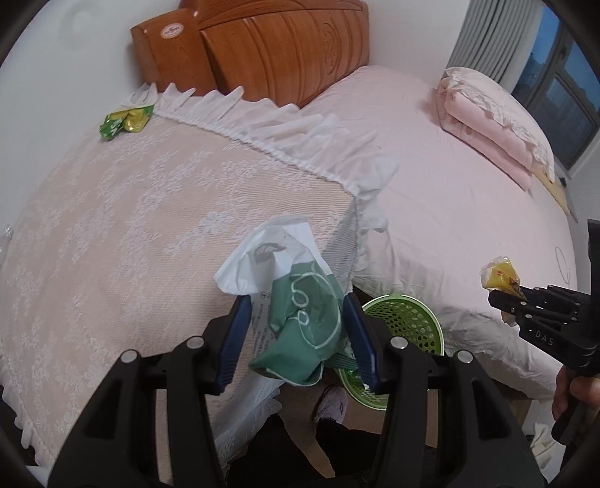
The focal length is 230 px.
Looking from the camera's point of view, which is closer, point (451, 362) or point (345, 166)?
point (451, 362)

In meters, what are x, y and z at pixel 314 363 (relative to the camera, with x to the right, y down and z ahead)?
(0.009, 0.056, 0.098)

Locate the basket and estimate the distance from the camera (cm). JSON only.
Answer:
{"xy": [409, 319], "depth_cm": 53.7}

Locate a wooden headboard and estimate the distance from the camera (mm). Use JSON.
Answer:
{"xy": [285, 49], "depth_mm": 549}

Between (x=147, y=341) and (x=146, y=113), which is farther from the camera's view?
(x=146, y=113)

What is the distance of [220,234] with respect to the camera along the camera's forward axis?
8.42 inches

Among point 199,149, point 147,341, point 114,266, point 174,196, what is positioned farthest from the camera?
point 199,149

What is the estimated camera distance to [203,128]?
29.1 centimetres

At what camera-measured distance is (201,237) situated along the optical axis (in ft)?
0.70

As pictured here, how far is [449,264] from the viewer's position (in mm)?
553

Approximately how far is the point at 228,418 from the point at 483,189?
1097 mm

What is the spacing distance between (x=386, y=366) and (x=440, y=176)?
0.88 m

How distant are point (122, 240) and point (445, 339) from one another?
86.1cm

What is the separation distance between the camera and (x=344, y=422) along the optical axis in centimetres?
77.7

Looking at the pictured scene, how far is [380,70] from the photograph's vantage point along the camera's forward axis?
3.821 feet

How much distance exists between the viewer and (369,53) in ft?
3.85

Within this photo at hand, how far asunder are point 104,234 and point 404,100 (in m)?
1.35

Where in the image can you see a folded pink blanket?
[495, 124]

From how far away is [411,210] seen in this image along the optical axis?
62.9cm

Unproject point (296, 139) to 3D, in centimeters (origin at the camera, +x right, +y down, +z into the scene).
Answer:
(0.0, -12.7, 25.9)
